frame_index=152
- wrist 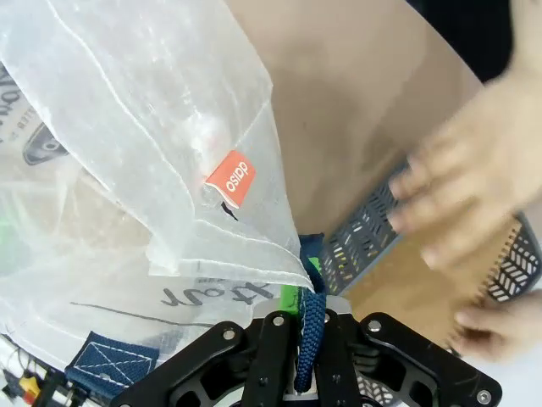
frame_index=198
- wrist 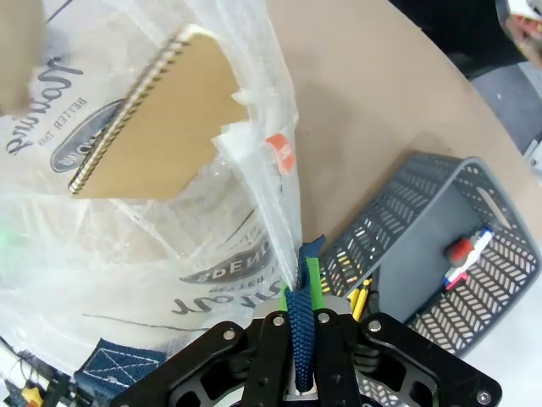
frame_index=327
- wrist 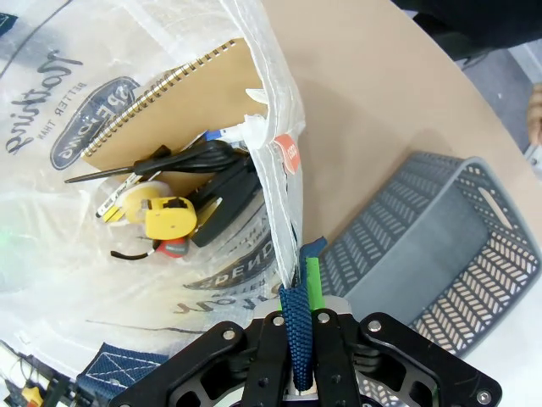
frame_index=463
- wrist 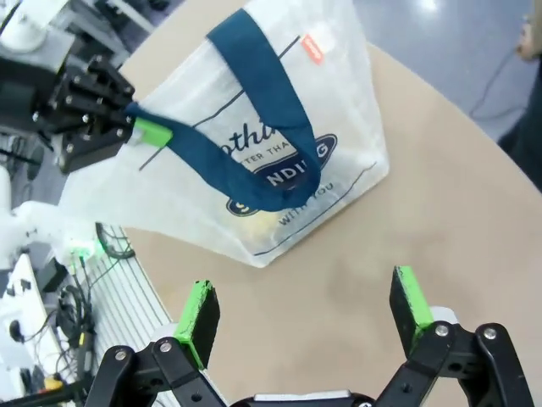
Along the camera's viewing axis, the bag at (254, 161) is 295 mm out.
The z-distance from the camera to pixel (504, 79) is 1132 mm.
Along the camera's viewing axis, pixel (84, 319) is 753 mm out.
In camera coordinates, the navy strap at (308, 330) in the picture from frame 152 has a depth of 96 mm.
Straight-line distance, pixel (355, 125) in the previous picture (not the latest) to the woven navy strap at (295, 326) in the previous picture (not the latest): 309 mm.
